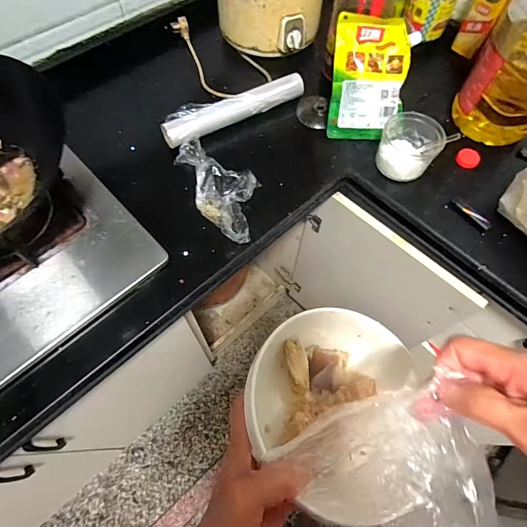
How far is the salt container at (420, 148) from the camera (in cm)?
65.0
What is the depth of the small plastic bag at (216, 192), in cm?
62.4
